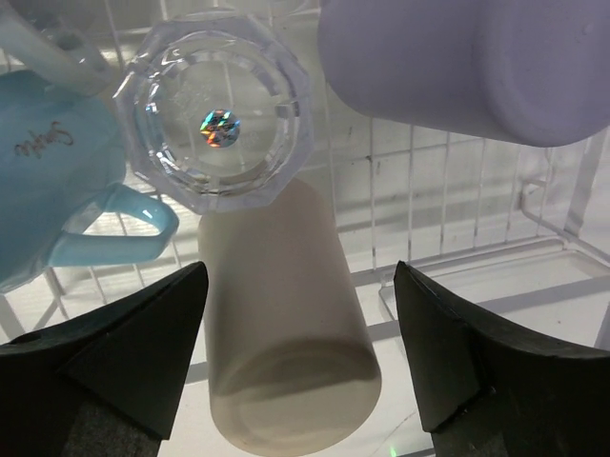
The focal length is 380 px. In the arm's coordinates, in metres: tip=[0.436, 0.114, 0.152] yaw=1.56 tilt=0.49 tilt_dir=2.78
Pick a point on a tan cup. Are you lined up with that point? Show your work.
Tan cup: at (286, 333)
Spot straight below the gripper: (299, 272)
Gap right in the picture ≈ -0.009 m
Gap up in the picture ≈ -0.003 m
Picture right, in the arm's axes = (cos(yaw), sin(yaw)) = (cos(1.56), sin(1.56)) = (0.011, 1.000)
Picture up, in the arm's axes = (-sin(yaw), cos(yaw)) = (-1.000, 0.011)
Move = gap right * picture right + gap up * picture up = -0.009 * (0.011, 1.000) + (-0.003) * (-1.000, 0.011) = (0.003, -0.009) m
Goal = tip + move = (0.436, 0.114) + (0.003, -0.009) = (0.439, 0.105) m
Length of the move = sqrt(0.003^2 + (-0.009)^2) = 0.009 m
Lined up (within 0.02 m)? 0.009 < 0.02, so yes
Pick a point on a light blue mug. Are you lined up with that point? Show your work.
Light blue mug: at (48, 190)
Spot straight below the gripper: (299, 272)
Gap right in the picture ≈ -0.085 m
Gap up in the picture ≈ 0.037 m
Picture right, in the arm's axes = (cos(yaw), sin(yaw)) = (cos(1.56), sin(1.56)) = (0.011, 1.000)
Picture up, in the arm's axes = (-sin(yaw), cos(yaw)) = (-1.000, 0.011)
Move = gap right * picture right + gap up * picture up = -0.085 * (0.011, 1.000) + 0.037 * (-1.000, 0.011) = (-0.038, -0.085) m
Goal = tip + move = (0.436, 0.114) + (-0.038, -0.085) = (0.398, 0.029) m
Length of the move = sqrt((-0.038)^2 + (-0.085)^2) = 0.093 m
Lined up (within 0.02 m)? 0.093 >= 0.02, so no
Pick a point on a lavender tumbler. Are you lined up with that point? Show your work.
Lavender tumbler: at (477, 67)
Spot straight below the gripper: (299, 272)
Gap right in the picture ≈ 0.040 m
Gap up in the picture ≈ 0.076 m
Picture right, in the arm's axes = (cos(yaw), sin(yaw)) = (cos(1.56), sin(1.56)) = (0.011, 1.000)
Picture up, in the arm's axes = (-sin(yaw), cos(yaw)) = (-1.000, 0.011)
Move = gap right * picture right + gap up * picture up = 0.040 * (0.011, 1.000) + 0.076 * (-1.000, 0.011) = (-0.076, 0.041) m
Goal = tip + move = (0.436, 0.114) + (-0.076, 0.041) = (0.360, 0.155) m
Length of the move = sqrt((-0.076)^2 + 0.041^2) = 0.086 m
Lined up (within 0.02 m)? 0.086 >= 0.02, so no
